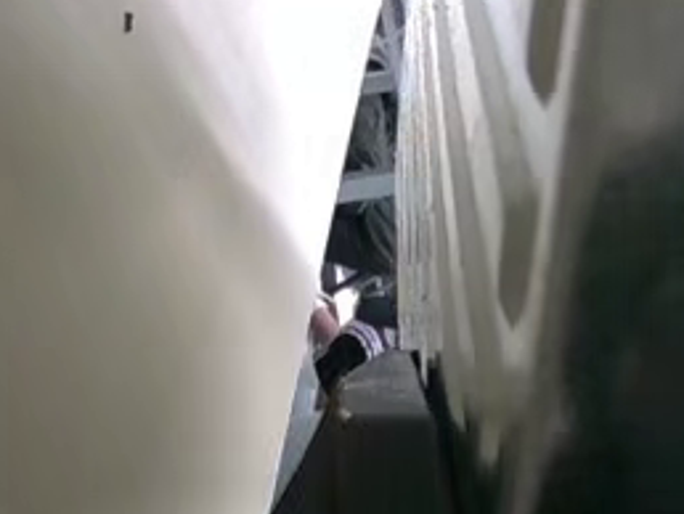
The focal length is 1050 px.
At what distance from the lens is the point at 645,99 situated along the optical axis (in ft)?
0.154

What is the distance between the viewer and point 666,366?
0.049 m

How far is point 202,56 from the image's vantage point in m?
0.195

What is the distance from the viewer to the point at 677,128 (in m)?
0.046
